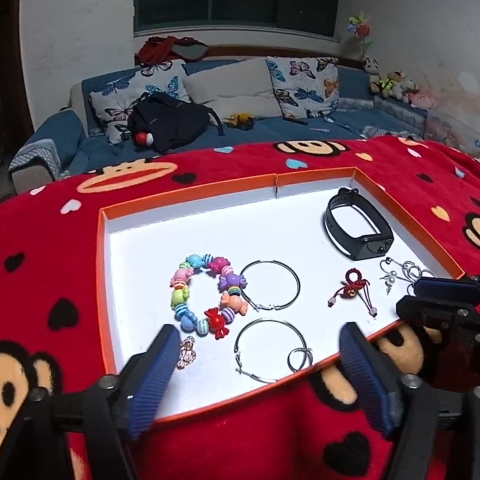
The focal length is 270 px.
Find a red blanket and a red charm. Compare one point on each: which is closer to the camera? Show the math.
Red blanket: pixel (315, 461), depth ≈ 12.2 cm
Red charm: pixel (215, 321), depth ≈ 17.5 cm
Comparison: 12.2 < 17.5
Closer: red blanket
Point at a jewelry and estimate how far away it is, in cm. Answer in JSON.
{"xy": [303, 349], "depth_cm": 17.7}
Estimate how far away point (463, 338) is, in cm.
10.6
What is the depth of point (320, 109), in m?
1.654
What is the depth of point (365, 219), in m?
0.287
